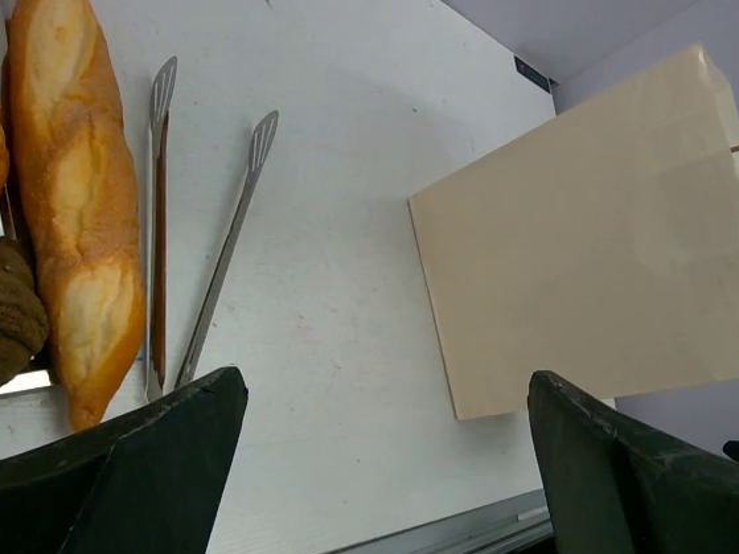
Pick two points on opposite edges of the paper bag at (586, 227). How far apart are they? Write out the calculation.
Real span ~ 25.3 cm
Endpoints: (554, 120), (636, 392)
Span in pixels = sqrt((636 - 554)**2 + (392 - 120)**2) = 284 px
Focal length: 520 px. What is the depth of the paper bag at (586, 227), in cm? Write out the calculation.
Distance from the camera = focal length * real span / span in pixels = 520 * 25.3 / 284 = 46.3 cm
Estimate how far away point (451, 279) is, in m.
0.56
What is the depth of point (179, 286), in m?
0.40
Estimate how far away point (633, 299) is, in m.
0.44
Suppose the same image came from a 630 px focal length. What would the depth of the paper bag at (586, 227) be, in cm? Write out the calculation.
Distance from the camera = focal length * real span / span in pixels = 630 * 25.3 / 284 = 56.1 cm
